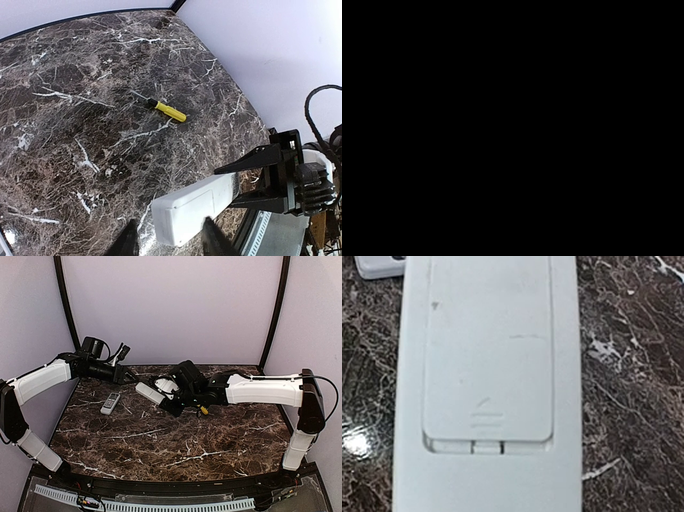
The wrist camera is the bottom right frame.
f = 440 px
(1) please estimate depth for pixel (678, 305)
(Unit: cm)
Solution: 42 cm
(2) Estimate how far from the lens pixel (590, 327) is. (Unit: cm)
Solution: 37 cm
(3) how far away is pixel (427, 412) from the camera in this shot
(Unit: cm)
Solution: 8 cm
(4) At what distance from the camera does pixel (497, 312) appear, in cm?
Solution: 8 cm
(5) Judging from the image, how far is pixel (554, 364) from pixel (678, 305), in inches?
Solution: 15 in
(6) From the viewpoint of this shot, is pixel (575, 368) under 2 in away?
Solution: No
